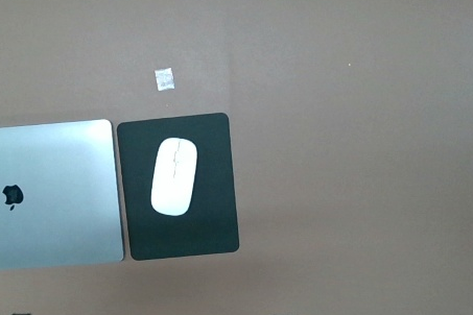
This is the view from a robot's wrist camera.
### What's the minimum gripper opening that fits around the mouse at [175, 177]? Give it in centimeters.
Somewhere near 6.0 centimeters.

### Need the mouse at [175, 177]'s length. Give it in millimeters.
About 113 millimeters.

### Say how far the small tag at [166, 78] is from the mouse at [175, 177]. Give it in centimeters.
The distance is about 14.2 centimeters.

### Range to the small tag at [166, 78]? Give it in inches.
About 22.7 inches from the camera.

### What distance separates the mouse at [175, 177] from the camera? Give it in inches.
The mouse at [175, 177] sits about 23.1 inches away.

